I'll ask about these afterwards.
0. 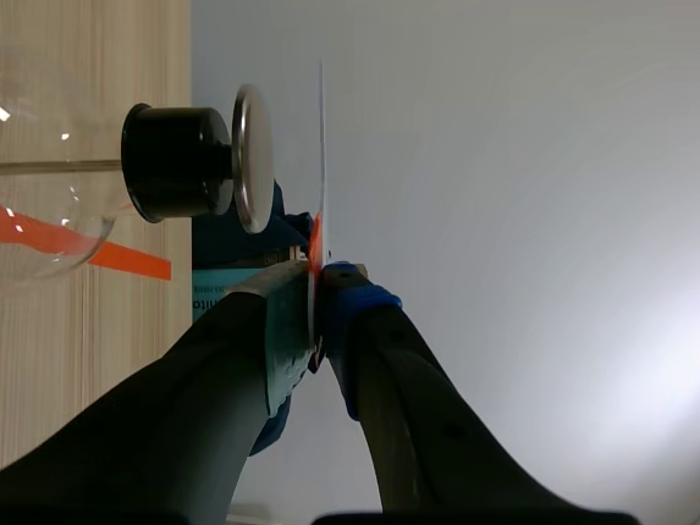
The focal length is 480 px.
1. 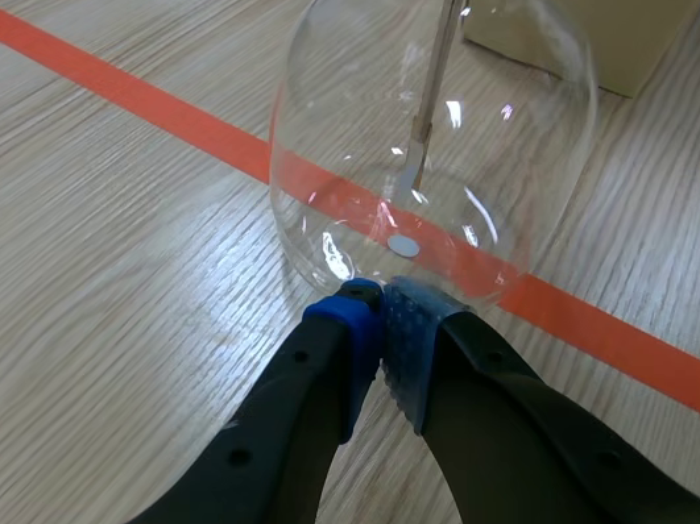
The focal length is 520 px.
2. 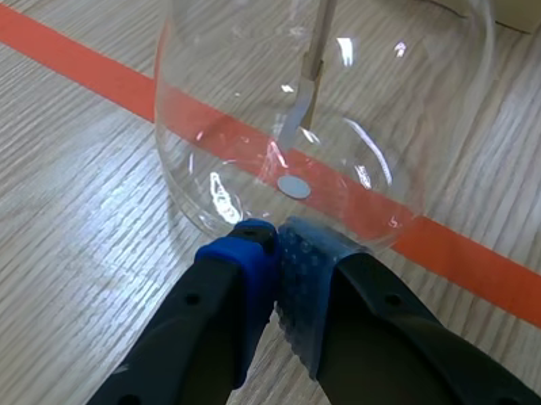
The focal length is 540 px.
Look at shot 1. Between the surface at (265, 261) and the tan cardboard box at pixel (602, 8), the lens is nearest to the surface at (265, 261).
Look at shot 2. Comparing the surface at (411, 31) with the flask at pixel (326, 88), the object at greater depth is the surface at (411, 31).
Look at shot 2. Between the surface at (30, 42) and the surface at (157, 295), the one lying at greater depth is the surface at (30, 42).
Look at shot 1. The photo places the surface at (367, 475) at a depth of 6 inches.
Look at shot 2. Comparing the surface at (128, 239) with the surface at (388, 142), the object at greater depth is the surface at (388, 142).
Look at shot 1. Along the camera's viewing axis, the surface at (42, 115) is 9 inches out.
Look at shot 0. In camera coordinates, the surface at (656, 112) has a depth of 42 inches.
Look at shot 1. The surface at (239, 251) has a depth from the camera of 7 inches.
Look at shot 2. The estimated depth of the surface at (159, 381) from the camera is 3 inches.
